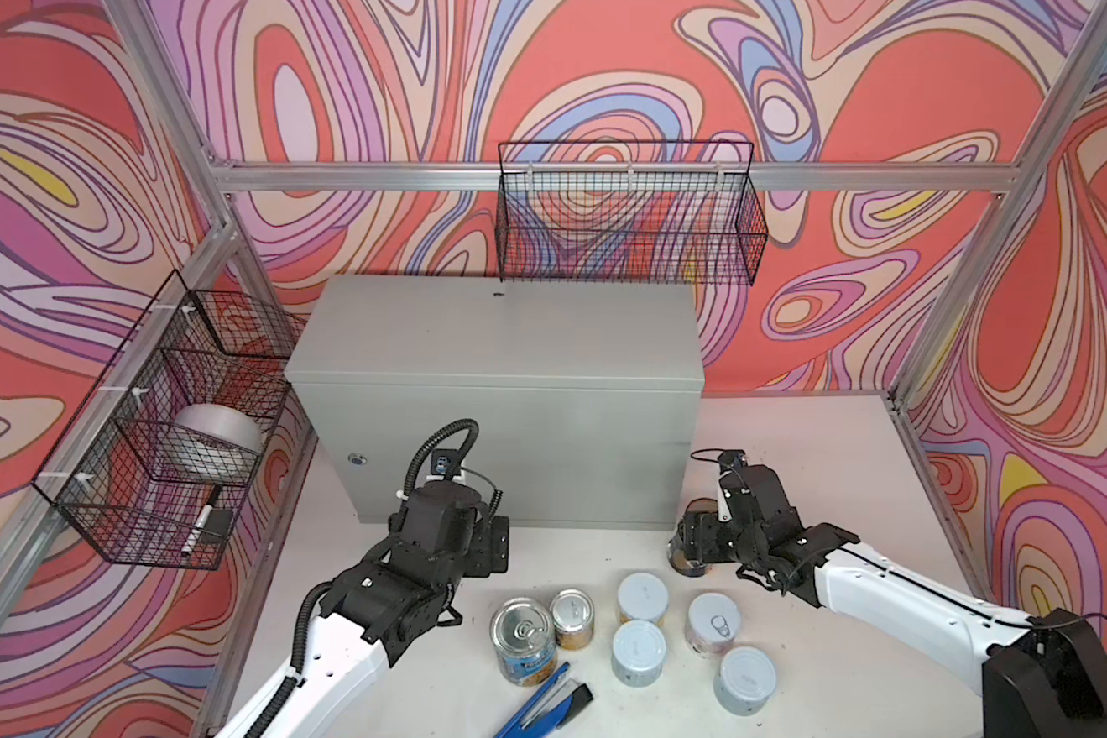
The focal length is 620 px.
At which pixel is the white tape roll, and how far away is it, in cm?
(205, 439), 70.4 cm
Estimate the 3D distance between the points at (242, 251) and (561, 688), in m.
0.836
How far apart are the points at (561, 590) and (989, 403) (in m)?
0.773
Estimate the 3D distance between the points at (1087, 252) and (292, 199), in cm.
114.6
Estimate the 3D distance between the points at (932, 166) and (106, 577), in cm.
126.4
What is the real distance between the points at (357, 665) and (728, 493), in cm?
43.0
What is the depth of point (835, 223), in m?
1.022
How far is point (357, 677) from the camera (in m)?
0.491
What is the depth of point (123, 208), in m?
0.763
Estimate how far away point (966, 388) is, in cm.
108.5
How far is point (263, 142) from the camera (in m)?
0.899
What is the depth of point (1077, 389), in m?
0.833
